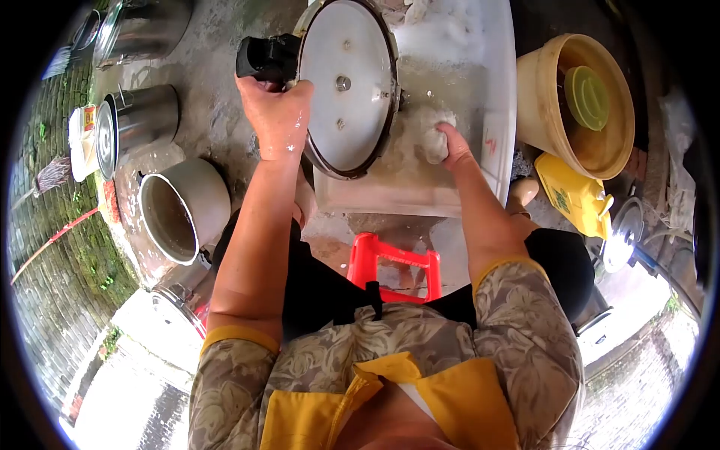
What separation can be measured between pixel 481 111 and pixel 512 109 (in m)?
0.160

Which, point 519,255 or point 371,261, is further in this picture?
point 371,261

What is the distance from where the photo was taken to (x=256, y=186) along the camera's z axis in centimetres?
22.6

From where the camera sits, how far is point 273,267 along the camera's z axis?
0.841 ft

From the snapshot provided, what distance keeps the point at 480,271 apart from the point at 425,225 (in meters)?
0.425

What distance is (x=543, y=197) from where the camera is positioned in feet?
1.965

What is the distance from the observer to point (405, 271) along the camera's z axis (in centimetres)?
86.6

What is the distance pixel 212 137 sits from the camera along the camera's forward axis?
0.626 m

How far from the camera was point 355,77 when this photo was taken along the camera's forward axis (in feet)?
1.256

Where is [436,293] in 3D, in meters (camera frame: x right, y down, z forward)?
(0.212, 0.165, 0.613)

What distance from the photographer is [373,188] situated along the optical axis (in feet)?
1.898

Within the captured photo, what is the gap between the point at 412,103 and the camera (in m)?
0.499

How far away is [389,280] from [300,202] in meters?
0.460

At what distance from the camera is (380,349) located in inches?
8.86

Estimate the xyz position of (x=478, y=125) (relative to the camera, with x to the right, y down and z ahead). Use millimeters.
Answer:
(329, -307, 535)

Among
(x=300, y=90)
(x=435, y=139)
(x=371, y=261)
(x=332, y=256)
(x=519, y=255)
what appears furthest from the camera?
(x=332, y=256)

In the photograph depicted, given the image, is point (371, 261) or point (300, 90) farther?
point (371, 261)

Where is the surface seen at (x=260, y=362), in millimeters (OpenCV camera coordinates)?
(-109, 137, 204)

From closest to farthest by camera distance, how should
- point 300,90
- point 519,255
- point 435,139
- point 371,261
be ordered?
point 300,90 < point 519,255 < point 435,139 < point 371,261

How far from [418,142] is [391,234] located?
35.6cm

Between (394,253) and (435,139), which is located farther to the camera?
(394,253)

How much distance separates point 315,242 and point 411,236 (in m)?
0.333

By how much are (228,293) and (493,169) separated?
58.6cm
